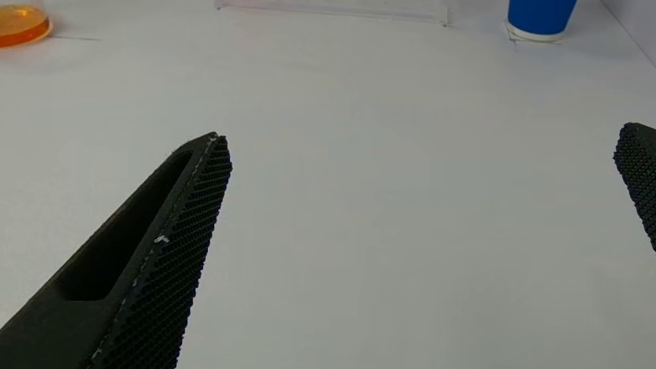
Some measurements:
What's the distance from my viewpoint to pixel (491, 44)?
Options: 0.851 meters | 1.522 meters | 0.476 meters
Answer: 0.476 meters
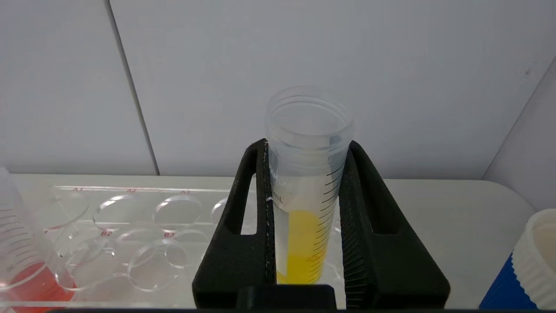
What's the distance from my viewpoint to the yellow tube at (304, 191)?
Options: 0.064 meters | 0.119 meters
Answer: 0.119 meters
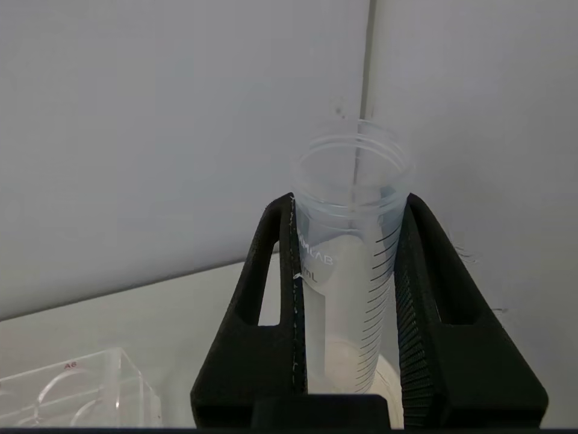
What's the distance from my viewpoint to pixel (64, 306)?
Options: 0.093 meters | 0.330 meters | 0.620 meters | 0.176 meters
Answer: 0.330 meters
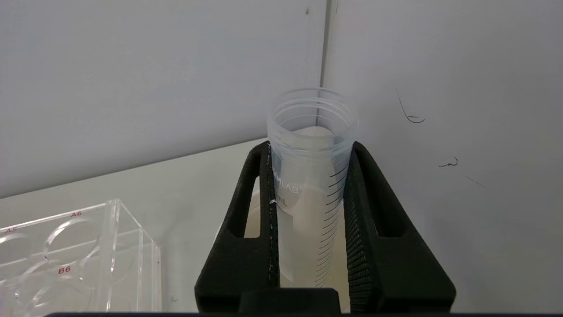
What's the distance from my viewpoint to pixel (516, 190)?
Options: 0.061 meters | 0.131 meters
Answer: 0.131 meters
